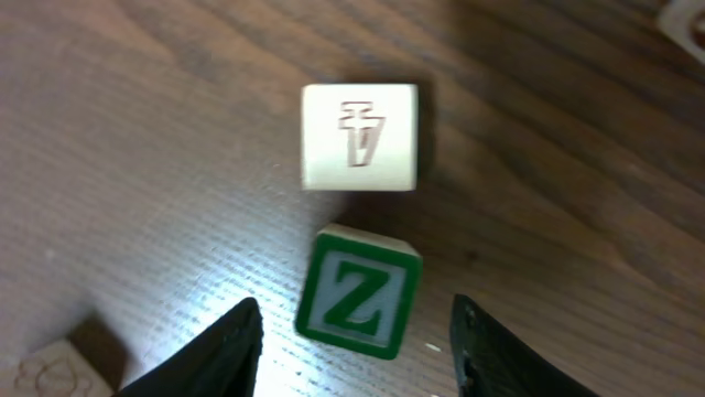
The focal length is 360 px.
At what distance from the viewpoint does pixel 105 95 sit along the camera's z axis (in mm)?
129

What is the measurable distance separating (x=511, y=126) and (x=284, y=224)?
8.7 cm

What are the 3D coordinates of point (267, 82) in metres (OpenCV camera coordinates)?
(-0.029, -0.041, 0.128)

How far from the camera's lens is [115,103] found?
0.13 meters

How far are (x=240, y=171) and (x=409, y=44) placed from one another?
0.246 feet

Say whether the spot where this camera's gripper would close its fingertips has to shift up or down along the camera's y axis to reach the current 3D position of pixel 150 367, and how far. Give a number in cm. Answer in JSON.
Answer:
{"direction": "down", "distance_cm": 2.7}

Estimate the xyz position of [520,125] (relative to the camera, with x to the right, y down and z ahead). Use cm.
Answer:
(6.0, -2.5, 12.5)

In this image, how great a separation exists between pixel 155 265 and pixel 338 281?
0.245 feet

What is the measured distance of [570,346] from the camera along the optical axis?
0.12m

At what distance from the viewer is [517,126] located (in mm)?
125

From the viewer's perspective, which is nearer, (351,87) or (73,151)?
(351,87)

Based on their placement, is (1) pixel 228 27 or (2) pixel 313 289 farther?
(1) pixel 228 27

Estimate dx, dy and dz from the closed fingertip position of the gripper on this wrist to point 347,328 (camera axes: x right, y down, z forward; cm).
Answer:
(0.0, 0.1, 0.2)

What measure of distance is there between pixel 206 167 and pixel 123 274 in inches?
1.96

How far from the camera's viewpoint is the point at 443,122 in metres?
0.13

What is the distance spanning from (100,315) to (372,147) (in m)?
0.12

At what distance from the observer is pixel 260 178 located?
12.8 centimetres

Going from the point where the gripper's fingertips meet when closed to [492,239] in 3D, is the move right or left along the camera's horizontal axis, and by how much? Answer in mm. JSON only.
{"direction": "right", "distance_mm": 51}

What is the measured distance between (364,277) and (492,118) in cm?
7.3

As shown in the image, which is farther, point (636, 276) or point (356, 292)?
point (636, 276)

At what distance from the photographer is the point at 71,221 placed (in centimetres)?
13.0

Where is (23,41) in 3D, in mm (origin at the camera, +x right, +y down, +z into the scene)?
(-120, -57, 130)

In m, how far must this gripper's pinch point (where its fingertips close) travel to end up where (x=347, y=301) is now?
0.007

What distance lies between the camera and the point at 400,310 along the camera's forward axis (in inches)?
3.80

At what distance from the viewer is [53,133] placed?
130 mm
